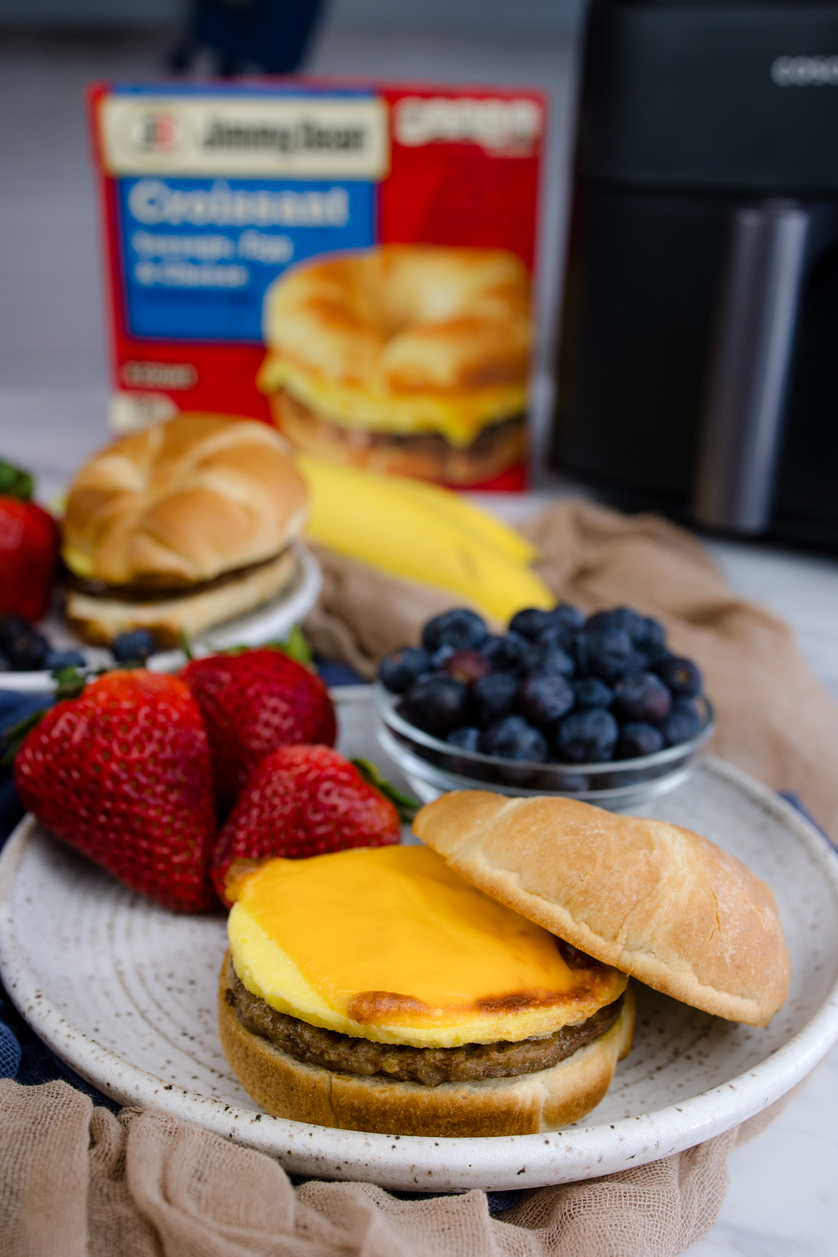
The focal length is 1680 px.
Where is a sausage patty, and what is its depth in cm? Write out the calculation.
Position in the image: (413, 1057)
Edges: (244, 1027), (602, 1035)
Apparent size = sqrt((602 - 244)^2 + (1035 - 1027)^2) = 358 px
Actual size ≈ 8.0 cm
Depth = focal length * actual size / apparent size = 1680 * 8.0 / 358 = 37.5 cm
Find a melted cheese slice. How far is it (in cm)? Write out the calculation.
Position in the image: (402, 952)
Edges: (232, 914), (613, 997)
Apparent size = sqrt((613 - 232)^2 + (997 - 914)^2) = 390 px
Actual size ≈ 9.0 cm
Depth = focal length * actual size / apparent size = 1680 * 9.0 / 390 = 38.8 cm
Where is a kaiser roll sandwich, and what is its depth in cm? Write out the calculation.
Position in the image: (485, 967)
Edges: (218, 1017), (772, 906)
Apparent size = sqrt((772 - 218)^2 + (1017 - 906)^2) = 565 px
Actual size ≈ 13.0 cm
Depth = focal length * actual size / apparent size = 1680 * 13.0 / 565 = 38.7 cm
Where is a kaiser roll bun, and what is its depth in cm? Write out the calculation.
Position in the image: (625, 892)
Edges: (429, 806), (787, 972)
Apparent size = sqrt((787 - 429)^2 + (972 - 806)^2) = 395 px
Actual size ≈ 9.3 cm
Depth = focal length * actual size / apparent size = 1680 * 9.3 / 395 = 39.6 cm
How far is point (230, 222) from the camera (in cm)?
84.3
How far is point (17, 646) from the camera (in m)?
0.57
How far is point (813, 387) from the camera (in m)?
0.73
